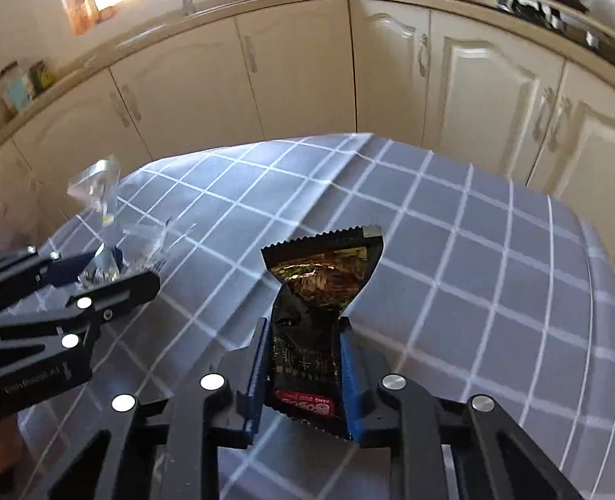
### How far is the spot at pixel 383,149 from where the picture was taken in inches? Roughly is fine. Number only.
8

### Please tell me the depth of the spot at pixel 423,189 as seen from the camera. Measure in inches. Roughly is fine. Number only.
7

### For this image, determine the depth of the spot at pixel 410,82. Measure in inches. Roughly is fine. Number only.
32

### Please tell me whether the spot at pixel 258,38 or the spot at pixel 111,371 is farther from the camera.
spot at pixel 258,38

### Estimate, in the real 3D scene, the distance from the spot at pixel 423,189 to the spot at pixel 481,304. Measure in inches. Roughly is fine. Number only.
3

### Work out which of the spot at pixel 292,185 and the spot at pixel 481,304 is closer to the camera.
spot at pixel 481,304

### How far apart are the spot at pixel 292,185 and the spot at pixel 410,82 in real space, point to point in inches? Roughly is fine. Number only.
35

